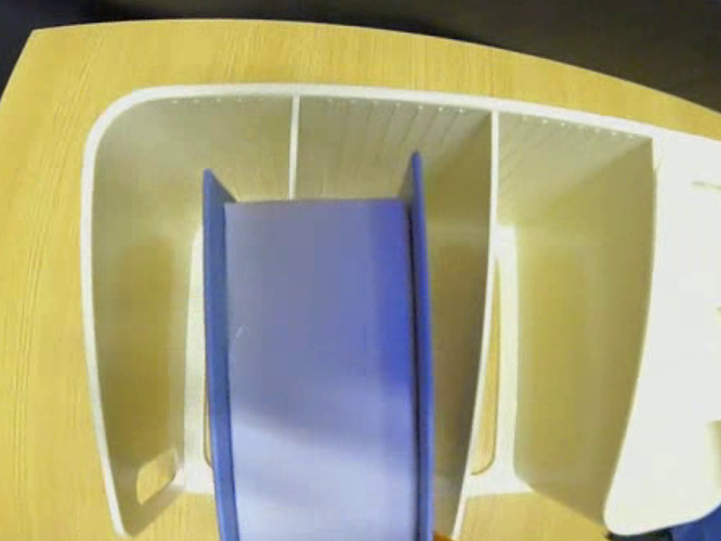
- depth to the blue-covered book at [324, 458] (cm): 9.6
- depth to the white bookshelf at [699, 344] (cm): 21.6
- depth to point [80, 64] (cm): 34.7
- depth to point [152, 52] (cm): 35.4
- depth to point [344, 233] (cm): 10.5
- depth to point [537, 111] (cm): 18.8
